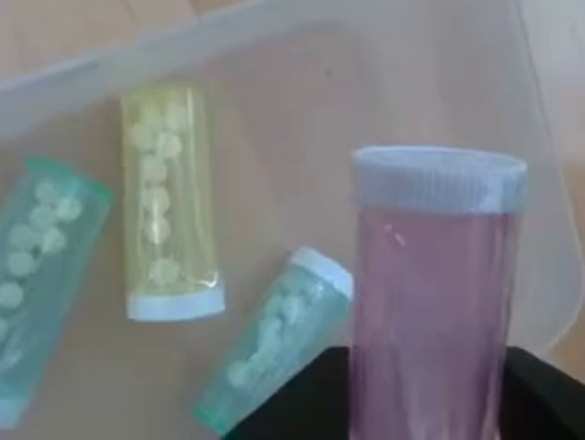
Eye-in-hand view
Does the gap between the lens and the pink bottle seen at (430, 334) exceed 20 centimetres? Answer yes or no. no
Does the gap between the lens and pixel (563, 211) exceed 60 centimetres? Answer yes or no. no
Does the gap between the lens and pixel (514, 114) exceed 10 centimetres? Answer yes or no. yes
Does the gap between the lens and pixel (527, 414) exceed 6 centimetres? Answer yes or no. yes
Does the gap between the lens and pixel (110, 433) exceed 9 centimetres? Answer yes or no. yes
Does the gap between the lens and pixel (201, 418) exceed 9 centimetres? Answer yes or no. yes
